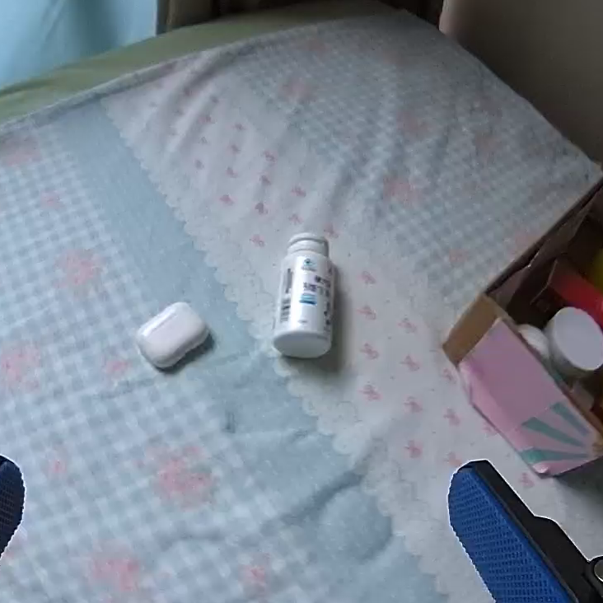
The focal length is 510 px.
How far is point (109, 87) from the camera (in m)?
0.592
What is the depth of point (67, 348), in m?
0.430
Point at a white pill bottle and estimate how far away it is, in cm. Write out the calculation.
Pixel: (304, 310)
Endpoints: (279, 294), (334, 297)
Span in pixels = √((334 - 279)² + (297 - 294)²) = 55 px
Real span ≈ 4.7 cm
Distance from the camera = focal length · real span / span in pixels = 510 · 4.7 / 55 = 43.6 cm
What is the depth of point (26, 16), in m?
0.731
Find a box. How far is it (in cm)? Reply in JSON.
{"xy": [560, 429], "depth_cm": 34.2}
